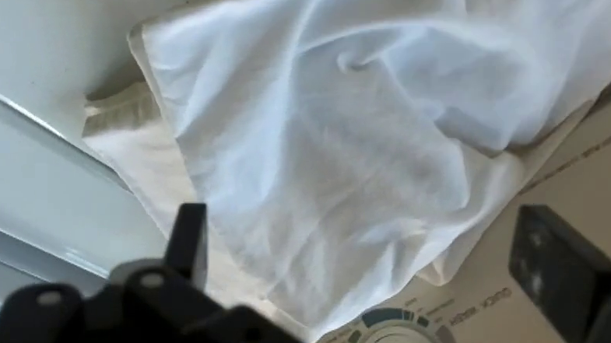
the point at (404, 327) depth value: 43cm.
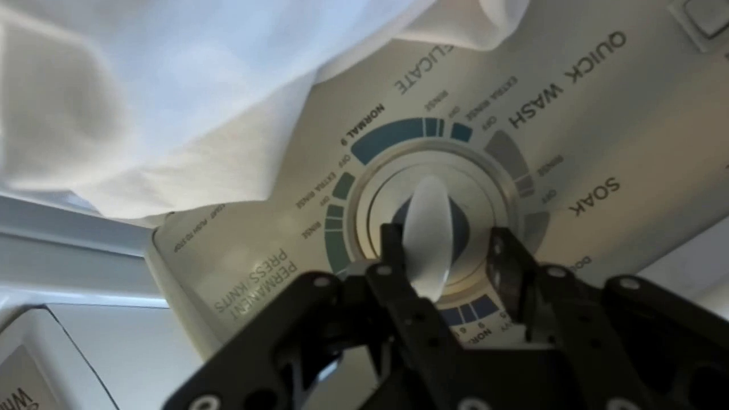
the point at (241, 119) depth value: 13cm.
